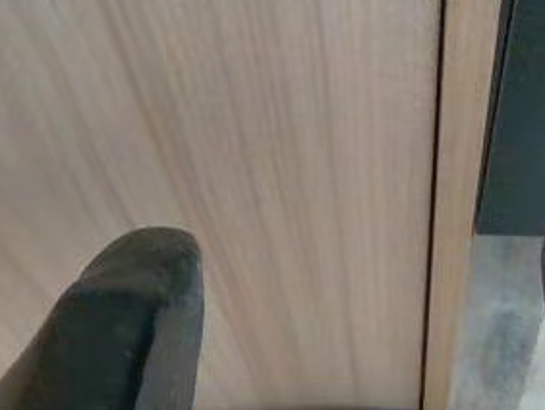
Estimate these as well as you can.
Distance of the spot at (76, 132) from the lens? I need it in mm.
Roughly 306 millimetres.
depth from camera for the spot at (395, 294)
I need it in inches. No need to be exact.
Estimated at 16 inches.
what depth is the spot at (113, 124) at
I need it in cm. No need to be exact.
Maybe 30 centimetres.
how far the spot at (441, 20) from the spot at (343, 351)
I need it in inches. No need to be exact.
Roughly 11 inches in a straight line.
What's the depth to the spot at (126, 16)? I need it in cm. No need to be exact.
25 centimetres from the camera.
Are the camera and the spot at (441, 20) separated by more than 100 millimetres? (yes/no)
yes
